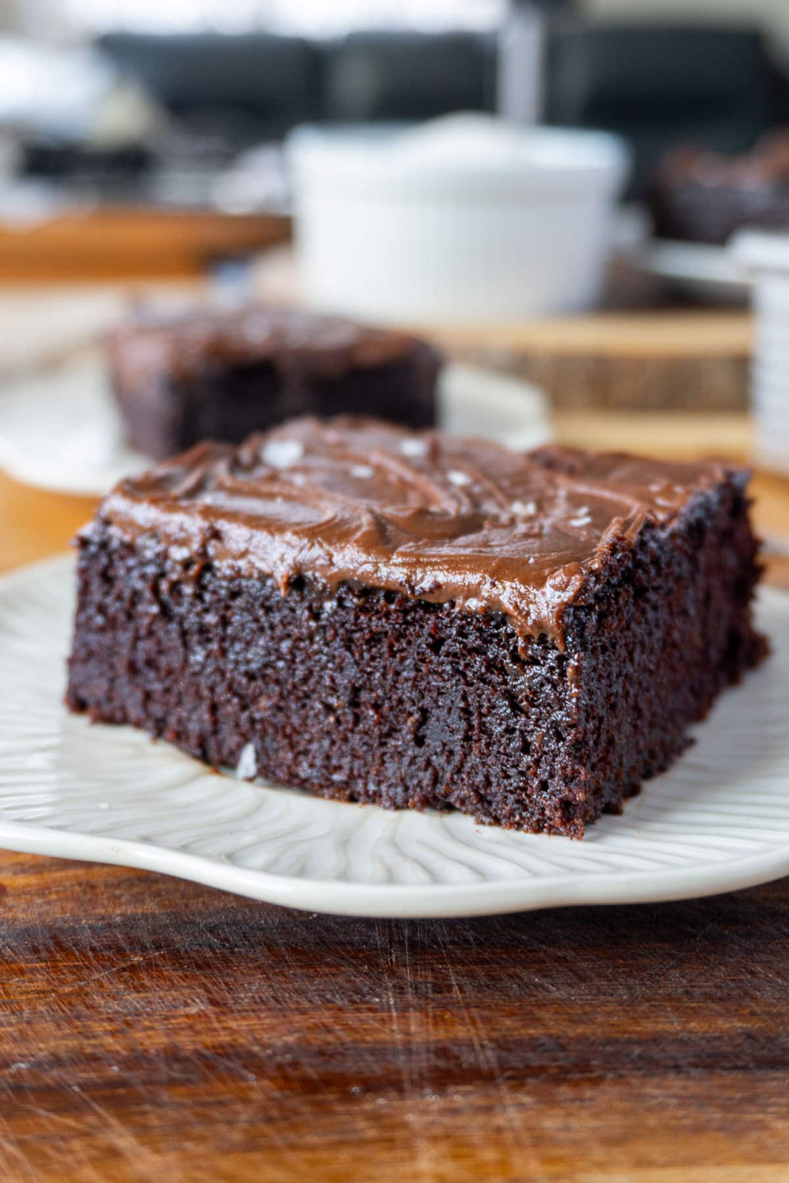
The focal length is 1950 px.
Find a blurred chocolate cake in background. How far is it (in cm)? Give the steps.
Location: (262, 374)
Edges: (112, 378), (439, 367)
Span in the image = √((439 - 112)² + (378 - 367)²) = 327 px
Actual span ≈ 6.9 cm
Distance = focal length × actual span / span in the image = 1950 × 6.9 / 327 = 41.1 cm
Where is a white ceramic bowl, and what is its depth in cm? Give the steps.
Location: (453, 218)
Edges: (297, 223), (612, 215)
Span in the image = √((612 - 297)² + (223 - 215)²) = 315 px
Actual span ≈ 8.0 cm
Distance = focal length × actual span / span in the image = 1950 × 8.0 / 315 = 49.5 cm
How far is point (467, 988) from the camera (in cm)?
26.6
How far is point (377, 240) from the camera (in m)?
0.49
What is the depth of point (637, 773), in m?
0.29
